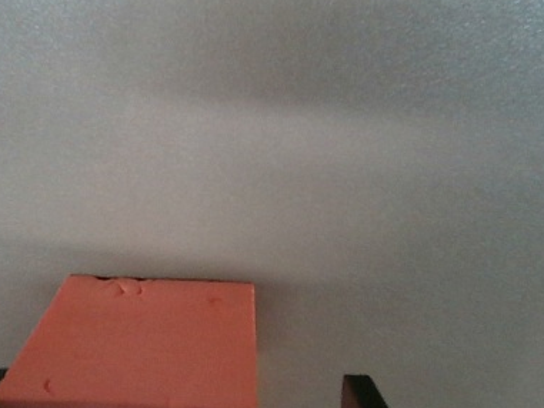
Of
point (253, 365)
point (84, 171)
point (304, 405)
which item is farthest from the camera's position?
point (304, 405)

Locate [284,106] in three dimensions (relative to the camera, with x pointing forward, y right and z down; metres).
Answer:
(0.162, 0.003, -0.028)

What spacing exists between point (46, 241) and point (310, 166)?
0.286 ft

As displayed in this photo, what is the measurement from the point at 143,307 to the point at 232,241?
0.113 feet

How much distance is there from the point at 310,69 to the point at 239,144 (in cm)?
3.0

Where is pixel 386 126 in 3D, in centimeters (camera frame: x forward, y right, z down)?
(16.6, 3.3, -2.3)

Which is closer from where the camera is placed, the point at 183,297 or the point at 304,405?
the point at 183,297

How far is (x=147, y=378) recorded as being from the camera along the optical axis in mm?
134

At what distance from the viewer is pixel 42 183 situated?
0.17 m

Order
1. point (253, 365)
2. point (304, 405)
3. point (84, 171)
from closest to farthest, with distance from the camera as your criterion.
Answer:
point (253, 365) < point (84, 171) < point (304, 405)

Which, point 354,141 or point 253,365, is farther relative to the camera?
point 354,141

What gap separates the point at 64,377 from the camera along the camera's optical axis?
13.1 cm

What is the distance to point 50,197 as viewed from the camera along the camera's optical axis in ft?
0.55

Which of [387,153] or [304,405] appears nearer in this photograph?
[387,153]

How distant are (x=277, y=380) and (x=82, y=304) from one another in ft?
0.25

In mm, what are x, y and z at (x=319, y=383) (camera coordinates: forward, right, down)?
(199, 16, 63)

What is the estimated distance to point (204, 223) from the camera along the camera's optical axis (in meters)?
0.17

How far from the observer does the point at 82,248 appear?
0.17m

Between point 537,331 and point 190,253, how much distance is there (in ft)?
0.39

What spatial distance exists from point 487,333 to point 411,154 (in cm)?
7.1

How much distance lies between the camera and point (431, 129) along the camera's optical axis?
0.550 ft

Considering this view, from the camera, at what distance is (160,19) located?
0.493ft

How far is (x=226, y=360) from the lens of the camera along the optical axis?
144 millimetres
